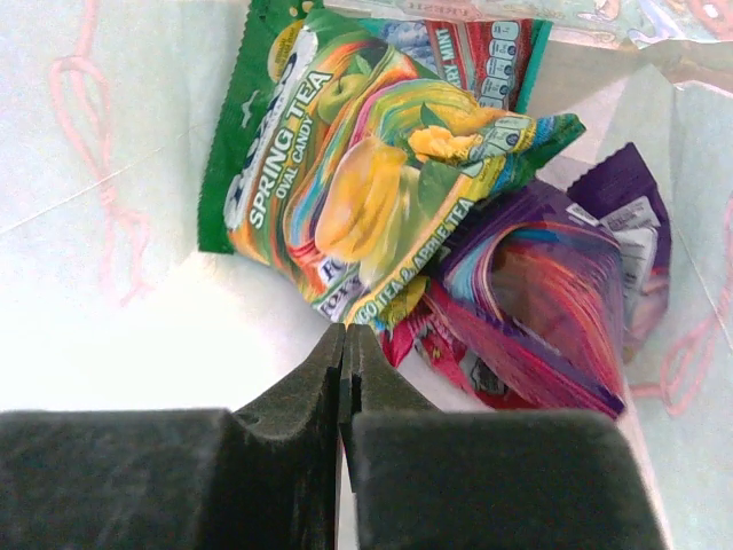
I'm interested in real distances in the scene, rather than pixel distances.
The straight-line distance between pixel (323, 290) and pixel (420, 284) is 0.043 m.
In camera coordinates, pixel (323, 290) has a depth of 0.195 m.
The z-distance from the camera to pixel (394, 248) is 0.171 m.
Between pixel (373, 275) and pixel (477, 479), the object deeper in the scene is pixel (373, 275).
